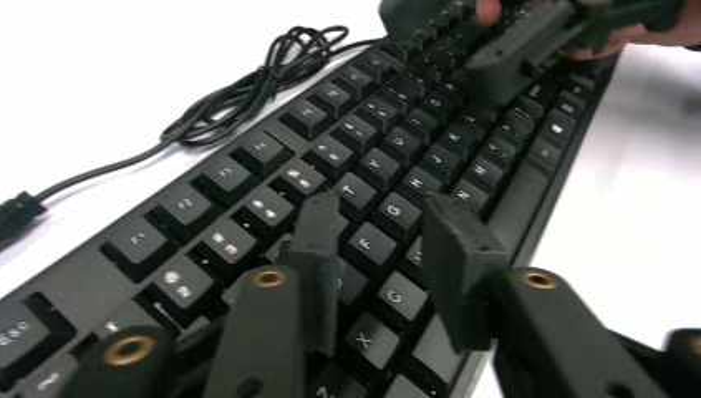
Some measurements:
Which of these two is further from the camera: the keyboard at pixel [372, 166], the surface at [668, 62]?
surface at [668, 62]
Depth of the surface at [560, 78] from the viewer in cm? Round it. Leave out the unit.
23
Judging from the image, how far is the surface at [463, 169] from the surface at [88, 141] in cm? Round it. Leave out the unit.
17
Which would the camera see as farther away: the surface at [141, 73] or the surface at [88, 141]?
surface at [141, 73]
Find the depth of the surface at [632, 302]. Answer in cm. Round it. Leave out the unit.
16
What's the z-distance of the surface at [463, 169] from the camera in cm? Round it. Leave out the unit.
17
